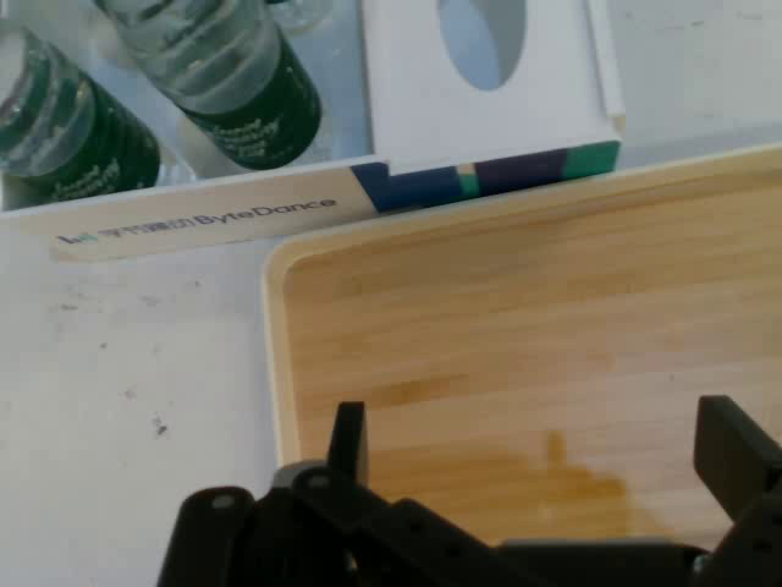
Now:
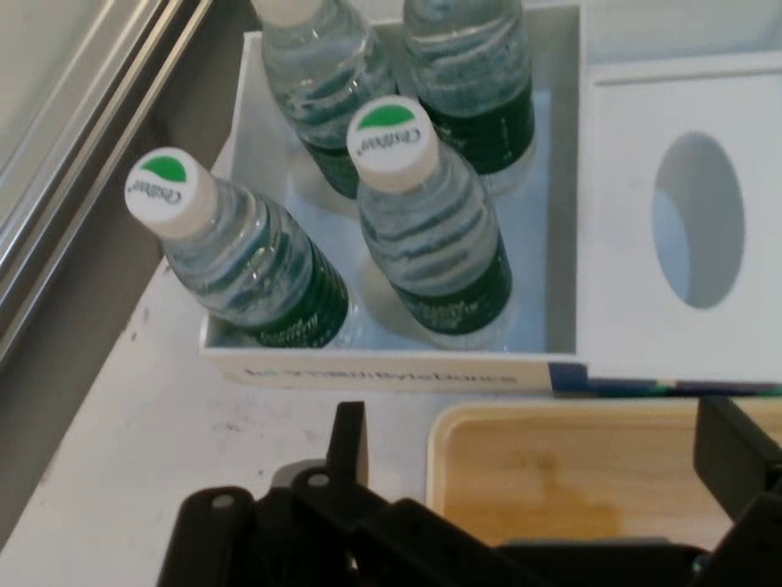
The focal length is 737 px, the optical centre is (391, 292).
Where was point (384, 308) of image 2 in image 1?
[205, 164]
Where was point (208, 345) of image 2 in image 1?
[6, 208]
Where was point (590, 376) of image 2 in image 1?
[393, 173]
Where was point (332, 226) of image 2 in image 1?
[144, 87]
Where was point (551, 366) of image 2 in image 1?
[356, 171]
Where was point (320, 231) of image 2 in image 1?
[132, 94]
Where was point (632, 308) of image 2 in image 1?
[425, 100]
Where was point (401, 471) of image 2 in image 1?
[243, 319]
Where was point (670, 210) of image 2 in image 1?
[474, 17]
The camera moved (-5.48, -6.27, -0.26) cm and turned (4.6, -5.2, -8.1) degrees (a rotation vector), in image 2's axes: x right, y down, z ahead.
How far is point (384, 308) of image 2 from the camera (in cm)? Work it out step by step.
Match in image 1: (205, 164)
Lens distortion: small
Without the rotation = (205, 164) rotated by (-4.6, 5.2, 8.1) degrees = (291, 206)
Shift in y = 206 - 308 = -102 px
Pixels from centre = 206 - 292 = -86 px
Depth = (focal length · move down - pixels from centre · move ahead) / shift = (737 · (-6.27) - (-86) · (-0.26)) / (-102) = (-4620.99 - 22.36) / (-102) = -4643.35 / (-102) = 45.5 cm
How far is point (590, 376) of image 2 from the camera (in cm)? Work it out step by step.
Match in image 1: (393, 173)
Lens distortion: small
Without the rotation = (393, 173) rotated by (-4.6, 5.2, 8.1) degrees = (472, 239)
Shift in y = 239 - 376 = -137 px
Pixels from centre = 239 - 292 = -53 px
Depth = (focal length · move down - pixels from centre · move ahead) / shift = (737 · (-6.27) - (-53) · (-0.26)) / (-137) = (-4620.99 - 13.78) / (-137) = -4634.77 / (-137) = 33.8 cm
